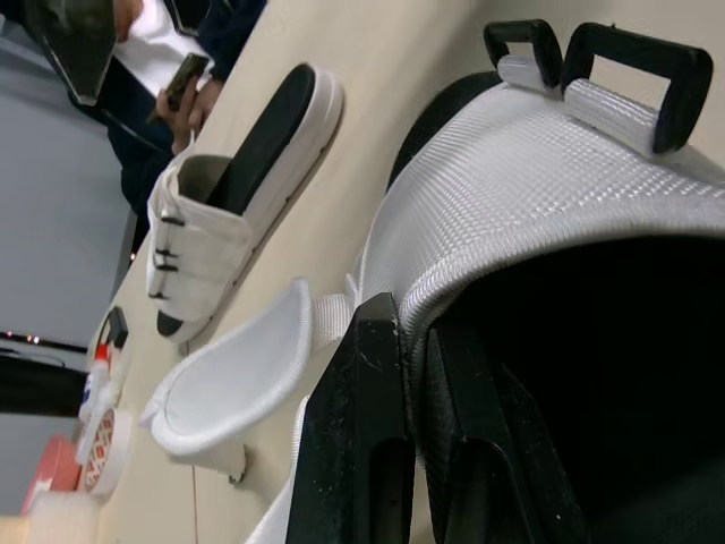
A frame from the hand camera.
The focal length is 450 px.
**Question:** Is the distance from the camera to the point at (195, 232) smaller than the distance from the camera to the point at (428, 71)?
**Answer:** No.

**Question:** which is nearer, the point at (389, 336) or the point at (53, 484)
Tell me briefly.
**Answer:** Looks like the point at (389, 336).

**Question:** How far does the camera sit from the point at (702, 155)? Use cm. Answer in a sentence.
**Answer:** The depth is 7.3 centimetres.

